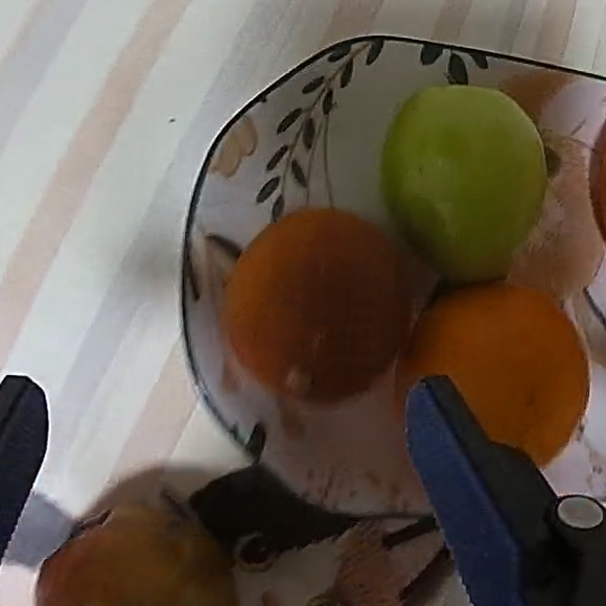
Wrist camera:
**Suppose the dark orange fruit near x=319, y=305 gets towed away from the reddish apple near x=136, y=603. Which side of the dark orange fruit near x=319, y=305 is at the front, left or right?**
right

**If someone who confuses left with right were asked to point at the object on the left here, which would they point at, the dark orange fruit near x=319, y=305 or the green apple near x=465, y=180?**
the green apple

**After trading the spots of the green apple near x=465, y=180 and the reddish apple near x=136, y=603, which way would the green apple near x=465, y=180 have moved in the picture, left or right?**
left

